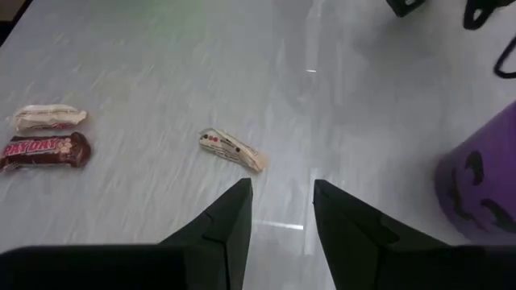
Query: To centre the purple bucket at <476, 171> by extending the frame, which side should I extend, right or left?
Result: Right
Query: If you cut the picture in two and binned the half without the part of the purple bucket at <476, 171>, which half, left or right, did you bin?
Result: Left
